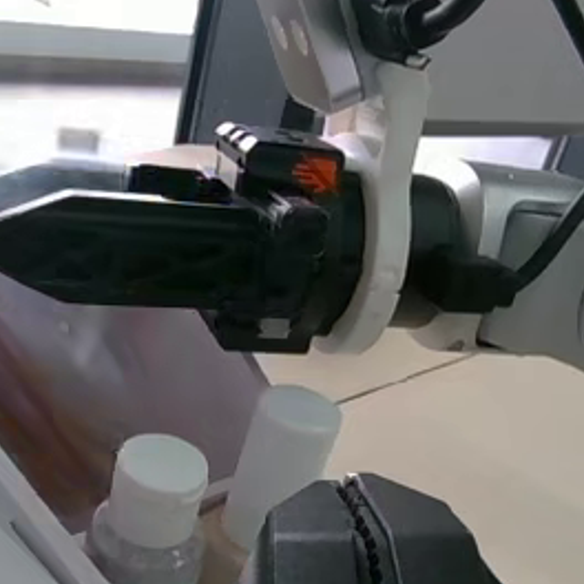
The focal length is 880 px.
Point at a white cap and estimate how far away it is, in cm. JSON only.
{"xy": [160, 474], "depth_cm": 20.7}
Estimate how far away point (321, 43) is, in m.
0.223
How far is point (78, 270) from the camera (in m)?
0.226
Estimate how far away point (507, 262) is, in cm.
26.8
